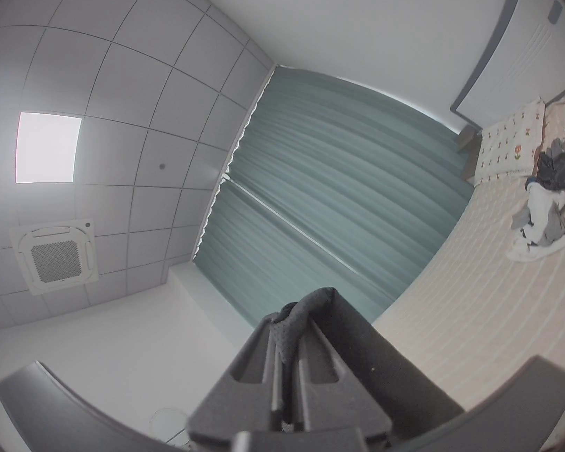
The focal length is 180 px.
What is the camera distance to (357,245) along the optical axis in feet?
5.673

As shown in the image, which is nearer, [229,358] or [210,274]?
[229,358]

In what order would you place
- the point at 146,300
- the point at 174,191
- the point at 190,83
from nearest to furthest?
the point at 190,83 < the point at 174,191 < the point at 146,300

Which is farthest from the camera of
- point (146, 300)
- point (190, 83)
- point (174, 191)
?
point (146, 300)

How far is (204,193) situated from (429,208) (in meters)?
2.704

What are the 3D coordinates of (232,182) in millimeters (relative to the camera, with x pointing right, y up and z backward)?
(-691, 604, -2403)

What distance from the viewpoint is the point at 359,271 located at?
1.738 meters

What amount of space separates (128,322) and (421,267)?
3608 millimetres

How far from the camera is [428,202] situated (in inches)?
53.96

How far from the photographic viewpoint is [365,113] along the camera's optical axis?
153.7 cm

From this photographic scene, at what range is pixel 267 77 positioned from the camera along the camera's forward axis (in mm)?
1939

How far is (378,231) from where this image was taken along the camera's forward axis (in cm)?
161.9

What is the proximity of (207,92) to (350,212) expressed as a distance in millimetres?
1957

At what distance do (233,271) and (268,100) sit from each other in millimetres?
2409

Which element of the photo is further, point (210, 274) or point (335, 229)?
point (210, 274)

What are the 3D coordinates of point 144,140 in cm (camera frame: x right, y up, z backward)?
(-131.6, 81.0, -134.5)

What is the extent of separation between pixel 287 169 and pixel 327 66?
1.231m

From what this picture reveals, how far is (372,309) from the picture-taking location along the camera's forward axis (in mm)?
1694

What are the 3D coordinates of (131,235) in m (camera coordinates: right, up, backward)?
(-1.825, -0.124, -1.773)

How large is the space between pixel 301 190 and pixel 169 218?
1.743 m

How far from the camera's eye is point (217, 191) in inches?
100.88

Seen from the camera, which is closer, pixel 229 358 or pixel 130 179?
pixel 130 179

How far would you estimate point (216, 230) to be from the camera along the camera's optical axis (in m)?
2.649
